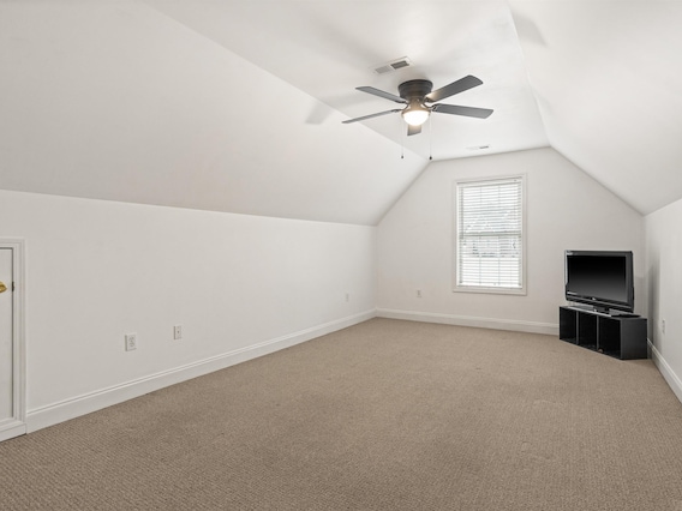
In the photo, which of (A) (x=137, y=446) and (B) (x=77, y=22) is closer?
(B) (x=77, y=22)

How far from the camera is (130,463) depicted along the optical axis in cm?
240

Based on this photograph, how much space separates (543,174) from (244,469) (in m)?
5.26

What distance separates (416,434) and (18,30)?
10.3ft

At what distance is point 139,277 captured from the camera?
351cm

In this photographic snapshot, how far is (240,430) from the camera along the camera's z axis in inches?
111

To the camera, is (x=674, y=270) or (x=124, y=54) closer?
(x=124, y=54)

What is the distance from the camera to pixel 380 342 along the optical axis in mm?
5300

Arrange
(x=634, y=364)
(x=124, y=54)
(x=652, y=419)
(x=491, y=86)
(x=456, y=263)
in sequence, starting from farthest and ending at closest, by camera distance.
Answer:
(x=456, y=263), (x=634, y=364), (x=491, y=86), (x=652, y=419), (x=124, y=54)

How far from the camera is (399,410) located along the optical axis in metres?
3.13

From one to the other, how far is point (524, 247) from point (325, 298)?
9.50 feet

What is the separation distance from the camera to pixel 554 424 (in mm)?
2868

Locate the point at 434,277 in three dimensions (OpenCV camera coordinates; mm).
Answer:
(1474, 351, 6560)

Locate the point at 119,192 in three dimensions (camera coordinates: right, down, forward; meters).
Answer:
(-1.73, -0.49, 3.29)

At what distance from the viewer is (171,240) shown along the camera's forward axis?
12.4ft

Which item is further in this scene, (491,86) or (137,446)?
(491,86)

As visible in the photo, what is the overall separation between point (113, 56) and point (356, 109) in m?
2.15

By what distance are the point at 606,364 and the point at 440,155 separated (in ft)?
11.2

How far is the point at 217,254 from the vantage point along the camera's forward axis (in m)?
4.24

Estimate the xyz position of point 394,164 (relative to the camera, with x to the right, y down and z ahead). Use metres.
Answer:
(0.75, -1.26, 5.77)

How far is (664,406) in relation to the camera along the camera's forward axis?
315 centimetres

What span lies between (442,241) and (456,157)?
1291mm

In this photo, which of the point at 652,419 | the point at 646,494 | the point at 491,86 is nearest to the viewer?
the point at 646,494
